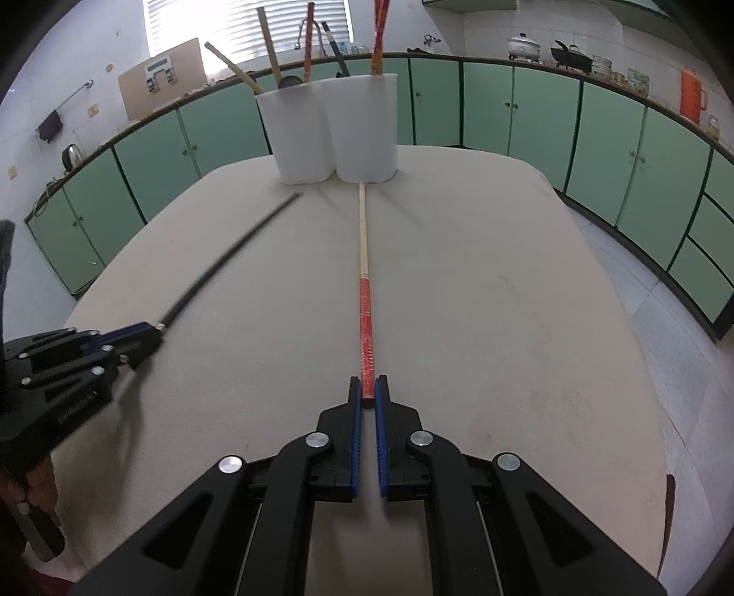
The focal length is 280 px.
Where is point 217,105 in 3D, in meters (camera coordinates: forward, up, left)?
(1.021, 1.090, 0.786)

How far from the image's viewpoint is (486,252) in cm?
18.5

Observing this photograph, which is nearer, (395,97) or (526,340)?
(526,340)

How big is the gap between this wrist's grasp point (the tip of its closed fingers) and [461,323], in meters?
0.061

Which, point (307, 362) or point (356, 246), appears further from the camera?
point (356, 246)

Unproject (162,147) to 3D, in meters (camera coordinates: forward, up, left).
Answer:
(1.023, 0.890, 1.103)

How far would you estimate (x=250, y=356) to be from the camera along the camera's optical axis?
145 millimetres

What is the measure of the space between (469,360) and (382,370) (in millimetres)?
43

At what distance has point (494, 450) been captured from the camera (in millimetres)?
99

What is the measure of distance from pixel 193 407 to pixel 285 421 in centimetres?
5.6

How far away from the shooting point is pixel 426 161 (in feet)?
1.057

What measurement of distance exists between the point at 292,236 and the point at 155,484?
206 millimetres

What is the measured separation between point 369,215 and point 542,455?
0.215 m

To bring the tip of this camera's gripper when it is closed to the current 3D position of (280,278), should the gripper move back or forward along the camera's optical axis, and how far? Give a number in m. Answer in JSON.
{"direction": "forward", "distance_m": 0.059}

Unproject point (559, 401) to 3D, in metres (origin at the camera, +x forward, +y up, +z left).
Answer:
(0.107, -0.043, -0.093)

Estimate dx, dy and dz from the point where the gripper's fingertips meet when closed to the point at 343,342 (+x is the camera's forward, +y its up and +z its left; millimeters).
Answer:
(17, 21, 13)

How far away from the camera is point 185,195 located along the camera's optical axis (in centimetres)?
37.8

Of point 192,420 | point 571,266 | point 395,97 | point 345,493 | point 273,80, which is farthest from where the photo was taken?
point 273,80

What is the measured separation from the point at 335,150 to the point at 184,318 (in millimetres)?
228

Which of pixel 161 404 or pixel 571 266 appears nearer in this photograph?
pixel 161 404

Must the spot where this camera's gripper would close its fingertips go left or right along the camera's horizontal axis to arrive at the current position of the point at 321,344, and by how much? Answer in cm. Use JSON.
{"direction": "left", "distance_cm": 2.5}

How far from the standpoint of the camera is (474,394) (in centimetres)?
11.8

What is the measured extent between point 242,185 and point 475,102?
1901 millimetres

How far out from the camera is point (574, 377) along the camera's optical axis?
0.114m

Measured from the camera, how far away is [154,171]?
1086mm

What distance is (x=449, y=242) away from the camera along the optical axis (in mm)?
196

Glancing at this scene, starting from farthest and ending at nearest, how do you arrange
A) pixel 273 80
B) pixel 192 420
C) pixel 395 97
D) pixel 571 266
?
1. pixel 273 80
2. pixel 395 97
3. pixel 571 266
4. pixel 192 420
